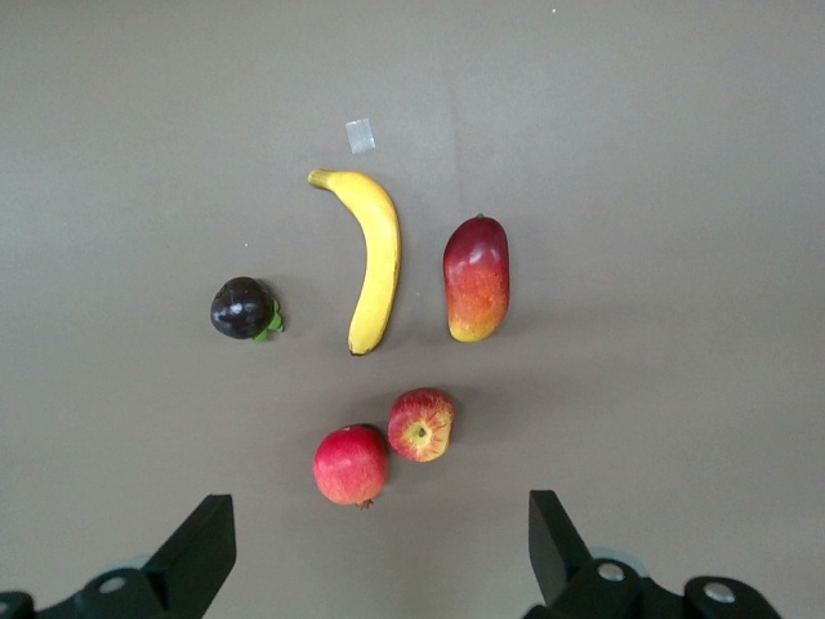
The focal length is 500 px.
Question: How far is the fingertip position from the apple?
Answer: ~12.7 inches

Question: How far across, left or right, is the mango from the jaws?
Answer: 2.6 inches right

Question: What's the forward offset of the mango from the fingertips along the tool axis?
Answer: ~11.8 inches

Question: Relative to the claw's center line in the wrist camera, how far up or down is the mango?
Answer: 2.8 inches up

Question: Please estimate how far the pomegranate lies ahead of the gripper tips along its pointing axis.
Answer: ~12.6 inches

